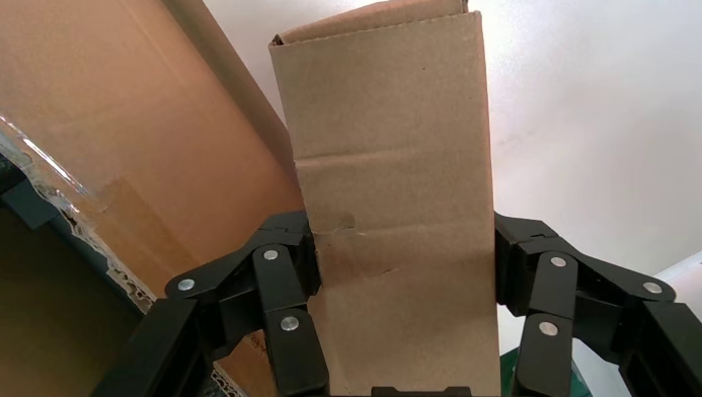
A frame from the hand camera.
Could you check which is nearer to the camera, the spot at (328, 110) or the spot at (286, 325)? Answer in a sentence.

The spot at (286, 325) is nearer the lens.

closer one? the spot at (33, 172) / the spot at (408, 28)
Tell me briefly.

Should be the spot at (408, 28).

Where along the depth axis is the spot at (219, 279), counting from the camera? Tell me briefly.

Close to 11.8 centimeters.

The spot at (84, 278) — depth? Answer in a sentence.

I'd estimate 50.3 centimeters.

